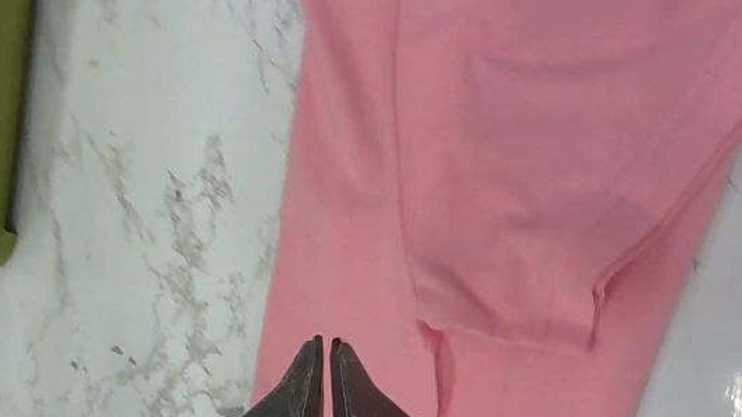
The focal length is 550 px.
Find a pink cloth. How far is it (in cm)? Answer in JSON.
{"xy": [523, 114], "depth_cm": 25.5}
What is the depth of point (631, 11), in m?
0.23
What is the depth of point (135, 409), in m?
0.42
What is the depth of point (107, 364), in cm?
43.9
